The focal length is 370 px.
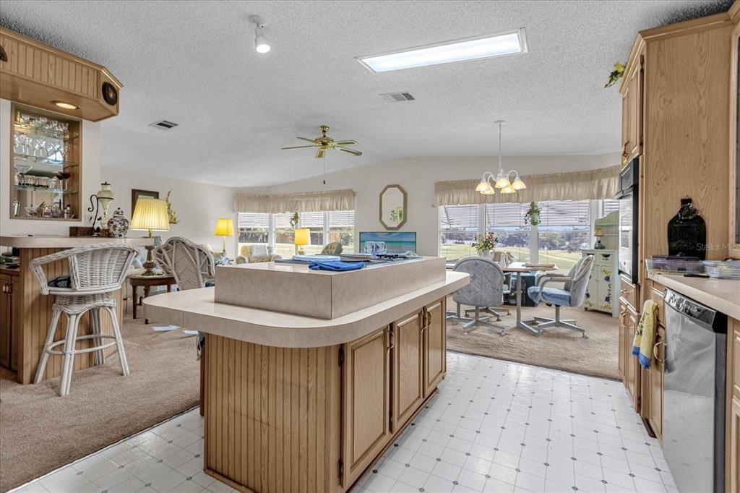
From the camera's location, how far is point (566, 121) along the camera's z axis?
13.7ft

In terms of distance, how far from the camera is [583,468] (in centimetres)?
178

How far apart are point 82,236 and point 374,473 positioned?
290cm

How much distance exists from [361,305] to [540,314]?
4.56m

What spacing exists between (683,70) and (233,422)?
2.81m

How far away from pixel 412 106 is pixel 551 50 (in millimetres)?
1582

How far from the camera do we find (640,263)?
2.08 metres

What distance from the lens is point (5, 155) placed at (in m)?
2.78

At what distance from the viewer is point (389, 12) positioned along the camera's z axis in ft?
7.52

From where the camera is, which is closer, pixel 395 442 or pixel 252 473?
pixel 252 473

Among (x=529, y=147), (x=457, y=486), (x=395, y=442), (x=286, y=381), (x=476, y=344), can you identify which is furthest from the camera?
(x=529, y=147)

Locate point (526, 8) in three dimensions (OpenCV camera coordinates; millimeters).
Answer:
(935, -1423, 2191)

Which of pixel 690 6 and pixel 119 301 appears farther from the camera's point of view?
pixel 119 301

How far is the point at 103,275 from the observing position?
2.66 m

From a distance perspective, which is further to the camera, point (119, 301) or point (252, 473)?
point (119, 301)

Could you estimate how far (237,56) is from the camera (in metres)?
2.85

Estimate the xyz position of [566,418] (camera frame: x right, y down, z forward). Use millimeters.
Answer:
(1217, 1060, 2266)

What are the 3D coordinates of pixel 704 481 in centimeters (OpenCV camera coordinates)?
(116, 81, 127)

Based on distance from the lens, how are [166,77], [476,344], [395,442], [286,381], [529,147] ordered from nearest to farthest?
1. [286,381]
2. [395,442]
3. [166,77]
4. [476,344]
5. [529,147]

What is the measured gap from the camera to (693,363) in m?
1.35

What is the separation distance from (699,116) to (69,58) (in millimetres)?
4041

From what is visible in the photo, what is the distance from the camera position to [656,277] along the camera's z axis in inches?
70.5

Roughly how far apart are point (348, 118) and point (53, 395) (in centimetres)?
373
